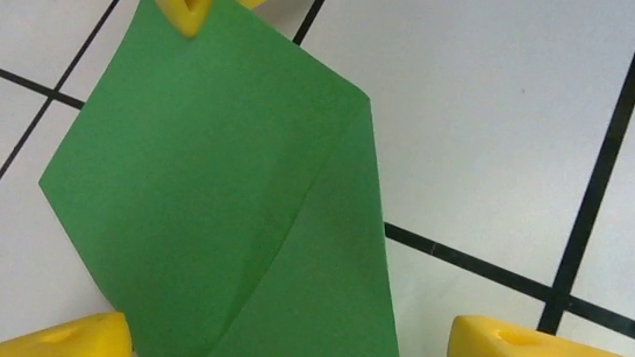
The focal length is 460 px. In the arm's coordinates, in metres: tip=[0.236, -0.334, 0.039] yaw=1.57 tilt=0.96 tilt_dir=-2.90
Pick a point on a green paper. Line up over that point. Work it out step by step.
Green paper: pixel (209, 185)
Spot straight below the gripper: (321, 349)
Offset right in the picture ≈ -0.029 m
Offset up in the picture ≈ 0.045 m
Picture right, in the arm's axes = (cos(yaw), sin(yaw)) = (cos(1.57), sin(1.57)) = (0.001, 1.000)
Picture up, in the arm's axes = (-sin(yaw), cos(yaw)) = (-1.000, 0.001)
Move = offset right · picture right + offset up · picture up = -0.029 · (0.001, 1.000) + 0.045 · (-1.000, 0.001) = (-0.045, -0.029) m
Target = tip + move = (0.236, -0.334) + (-0.045, -0.029) = (0.191, -0.363) m
Length of the move = √((-0.045)² + (-0.029)²) = 0.054 m
Lined up to begin with (within 0.02 m)? 0.054 ≥ 0.02, so no
